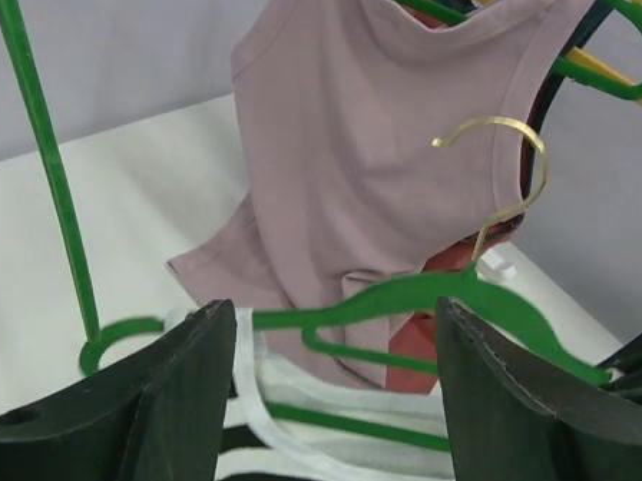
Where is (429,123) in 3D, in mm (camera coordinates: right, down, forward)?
(99, -106, 509)

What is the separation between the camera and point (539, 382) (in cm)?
8.7

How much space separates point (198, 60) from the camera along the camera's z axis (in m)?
0.83

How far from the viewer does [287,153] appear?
58.6cm

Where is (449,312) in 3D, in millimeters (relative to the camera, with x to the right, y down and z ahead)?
(30, 17, 131)

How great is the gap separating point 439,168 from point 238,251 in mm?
274

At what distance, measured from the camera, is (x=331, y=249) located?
60.7cm

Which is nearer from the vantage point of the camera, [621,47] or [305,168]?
[305,168]

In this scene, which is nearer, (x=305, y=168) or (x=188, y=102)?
(x=305, y=168)

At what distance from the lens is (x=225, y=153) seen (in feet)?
2.67

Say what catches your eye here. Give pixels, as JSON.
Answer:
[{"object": "hanger", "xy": [433, 294]}, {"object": "white neckline", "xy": [315, 387]}]

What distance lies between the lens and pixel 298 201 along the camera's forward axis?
607 millimetres

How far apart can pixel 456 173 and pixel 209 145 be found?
16.63 inches

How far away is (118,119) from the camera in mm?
803

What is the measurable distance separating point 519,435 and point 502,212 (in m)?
0.46

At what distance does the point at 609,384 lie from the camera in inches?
11.59

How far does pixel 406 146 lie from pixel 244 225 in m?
0.24

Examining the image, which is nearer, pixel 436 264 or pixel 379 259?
pixel 379 259
